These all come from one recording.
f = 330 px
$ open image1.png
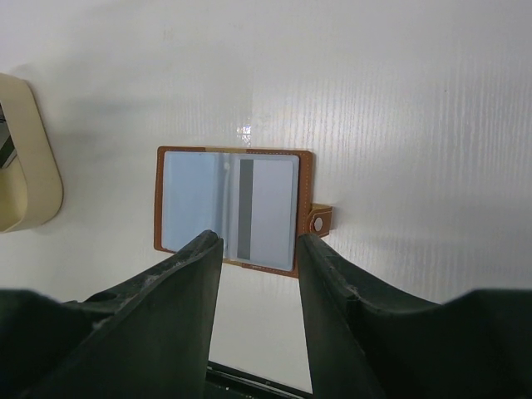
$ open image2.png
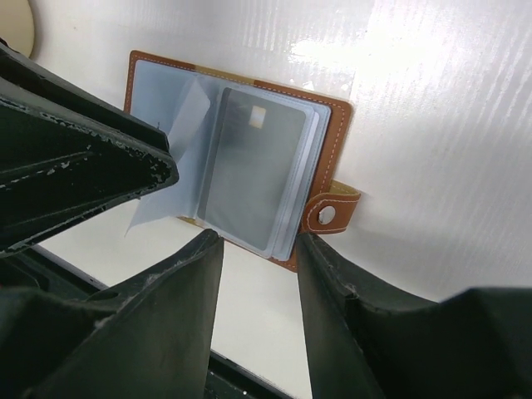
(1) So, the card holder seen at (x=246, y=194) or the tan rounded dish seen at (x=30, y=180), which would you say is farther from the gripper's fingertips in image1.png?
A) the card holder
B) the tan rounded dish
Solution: B
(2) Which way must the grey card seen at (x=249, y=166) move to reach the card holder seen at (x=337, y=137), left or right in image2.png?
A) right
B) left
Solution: A
